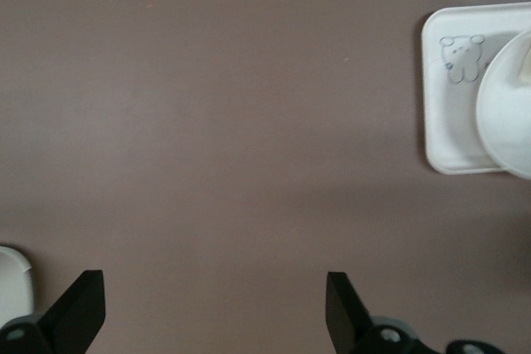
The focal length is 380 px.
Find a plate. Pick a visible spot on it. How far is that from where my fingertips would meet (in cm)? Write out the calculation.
Where the fingertips would meet: pixel (215, 294), depth ≈ 16.4 cm
Plate: pixel (512, 107), depth ≈ 50.8 cm
Ahead = object depth - fingertip depth = 50.8 - 16.4 = 34.4 cm
Right of the fingertips ≈ 38.1 cm
Down from the fingertips ≈ -12.2 cm
Straight-line distance = sqrt(ahead^2 + right^2 + down^2) = sqrt(34.4^2 + 38.1^2 + (-12.2)^2) = 52.8 cm
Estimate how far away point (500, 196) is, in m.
0.524
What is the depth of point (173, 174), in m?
0.528
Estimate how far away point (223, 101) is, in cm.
52.1
